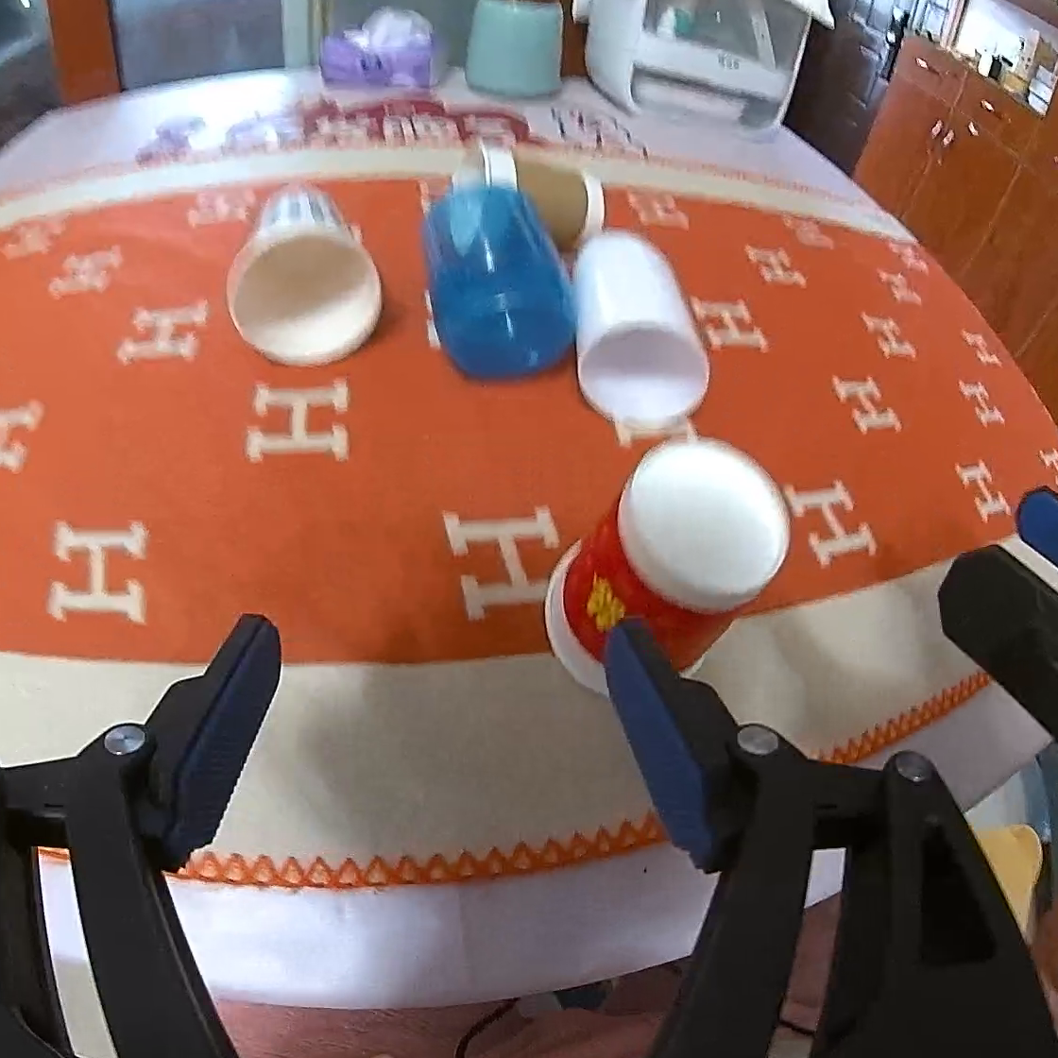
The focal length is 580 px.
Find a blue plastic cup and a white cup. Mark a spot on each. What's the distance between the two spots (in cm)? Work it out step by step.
Blue plastic cup: pixel (499, 287), depth: about 25.7 cm
White cup: pixel (305, 287), depth: about 27.3 cm
Gap in the image plane: about 9.4 cm
Depth gap = 27.3 - 25.7 = 1.6 cm
Total distance = sqrt(gap in the image plane^2 + depth gap^2) = sqrt(9.4^2 + 1.6^2) = 9.5 cm
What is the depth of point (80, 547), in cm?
22.0
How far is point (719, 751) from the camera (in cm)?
7.4
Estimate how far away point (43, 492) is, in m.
0.23
